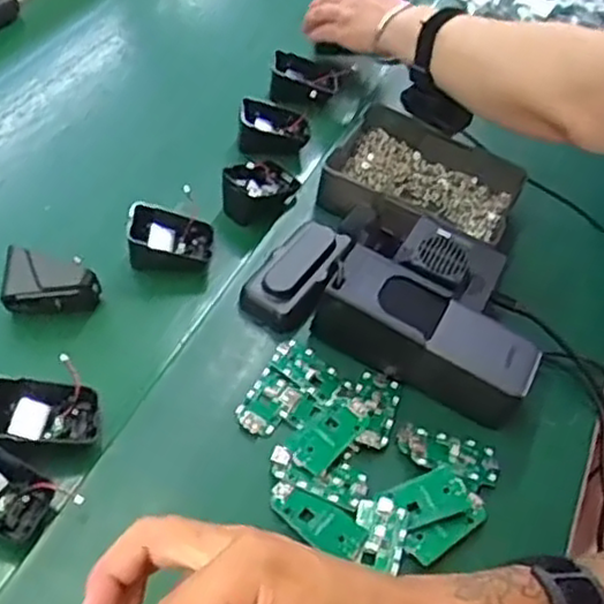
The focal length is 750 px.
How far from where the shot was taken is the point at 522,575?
0.36 metres

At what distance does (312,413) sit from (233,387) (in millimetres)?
60

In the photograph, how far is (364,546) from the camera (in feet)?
1.57

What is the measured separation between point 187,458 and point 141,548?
17.0 cm

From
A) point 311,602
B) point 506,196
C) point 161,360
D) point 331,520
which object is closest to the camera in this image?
point 311,602

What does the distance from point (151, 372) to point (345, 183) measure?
222 millimetres

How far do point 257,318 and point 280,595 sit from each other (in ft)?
0.99

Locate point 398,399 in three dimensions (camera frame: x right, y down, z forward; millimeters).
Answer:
(70, 71, 552)

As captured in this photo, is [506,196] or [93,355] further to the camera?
[506,196]

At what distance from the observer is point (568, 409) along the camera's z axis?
56.8cm

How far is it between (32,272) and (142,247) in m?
0.08

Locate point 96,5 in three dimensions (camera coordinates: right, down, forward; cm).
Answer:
(-24.8, -35.8, 89.6)

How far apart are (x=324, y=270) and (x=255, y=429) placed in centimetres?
14.0

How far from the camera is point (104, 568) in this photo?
1.063ft

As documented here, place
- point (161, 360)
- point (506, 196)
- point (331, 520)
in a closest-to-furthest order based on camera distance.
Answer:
point (331, 520), point (161, 360), point (506, 196)

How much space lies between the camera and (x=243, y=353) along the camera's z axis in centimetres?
56.1

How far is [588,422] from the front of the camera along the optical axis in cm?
56.5

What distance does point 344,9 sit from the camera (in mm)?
747

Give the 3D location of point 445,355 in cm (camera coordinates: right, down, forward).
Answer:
(10.0, 3.7, 52.7)

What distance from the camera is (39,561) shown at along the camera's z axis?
44.8 centimetres

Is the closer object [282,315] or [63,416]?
[63,416]

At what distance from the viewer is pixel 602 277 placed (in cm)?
70.2
